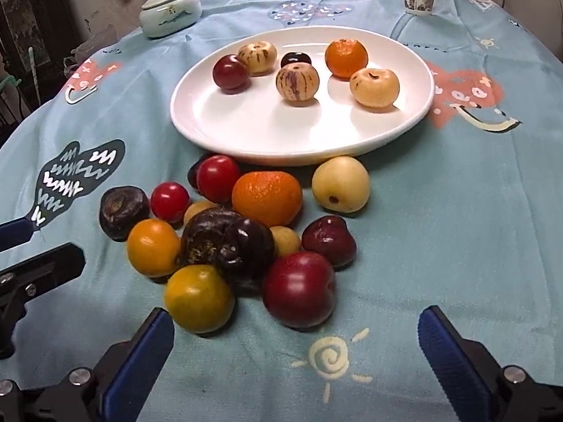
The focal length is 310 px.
Question: Which of these two is further from the camera: the pale lidded jar at pixel column 170, row 12, the blue patterned cloth at pixel column 531, row 197?
Answer: pale lidded jar

Question: How wide is the dark red plum at pixel column 300, row 289 from the gripper's point of view, in cm? Number only.
Answer: 3.8

Question: How far is the dark flat fruit at pixel column 123, row 212 from me, looking through this camera, in cm? Number only.
Answer: 21.2

Question: What depth does the camera see the white oval plate at pixel column 252, row 136 at, in cm? Number only.
Answer: 26.5

